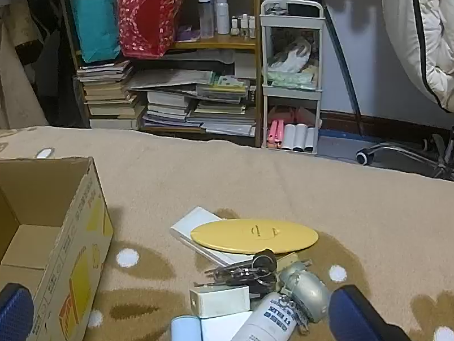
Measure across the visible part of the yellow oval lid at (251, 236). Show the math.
Physical span ≈ 14.9 cm
Opposite edges: (190, 236), (318, 236)
Span in the image = 318 - 190 = 128 px
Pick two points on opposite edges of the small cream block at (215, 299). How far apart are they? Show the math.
Physical span ≈ 5.4 cm
Opposite edges: (191, 304), (248, 294)
Span in the image = √((248 - 191)² + (304 - 294)²) = 58 px
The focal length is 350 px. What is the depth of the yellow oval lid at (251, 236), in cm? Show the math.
Distance from the camera = focal length × physical span / span in the image = 350 × 14.9 / 128 = 40.7 cm
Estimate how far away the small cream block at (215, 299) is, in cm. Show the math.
Distance from the camera = focal length × physical span / span in the image = 350 × 5.4 / 58 = 32.6 cm
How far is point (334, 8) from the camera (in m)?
1.090
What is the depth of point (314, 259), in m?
0.363
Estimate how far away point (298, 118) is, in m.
1.221
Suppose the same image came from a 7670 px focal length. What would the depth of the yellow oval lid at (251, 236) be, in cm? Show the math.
Distance from the camera = focal length × physical span / span in the image = 7670 × 14.9 / 128 = 892.8 cm
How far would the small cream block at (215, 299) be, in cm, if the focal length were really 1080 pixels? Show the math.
Distance from the camera = focal length × physical span / span in the image = 1080 × 5.4 / 58 = 100.6 cm
